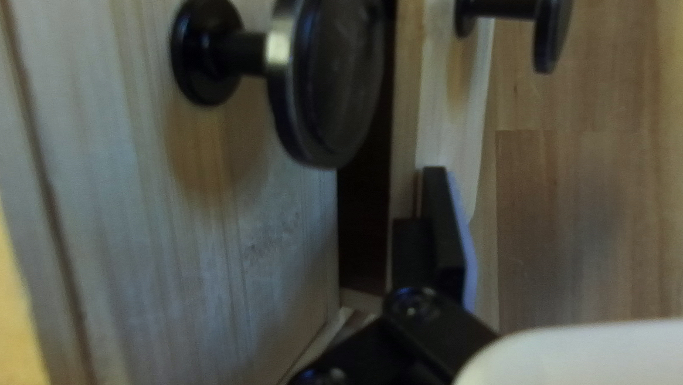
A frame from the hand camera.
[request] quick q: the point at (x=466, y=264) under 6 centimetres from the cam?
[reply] no
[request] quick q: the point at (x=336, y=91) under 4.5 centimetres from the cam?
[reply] no
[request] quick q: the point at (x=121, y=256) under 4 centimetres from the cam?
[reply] no
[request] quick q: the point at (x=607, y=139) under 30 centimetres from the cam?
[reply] yes
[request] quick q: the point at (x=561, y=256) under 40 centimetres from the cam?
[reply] yes
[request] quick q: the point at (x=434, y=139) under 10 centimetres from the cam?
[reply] no
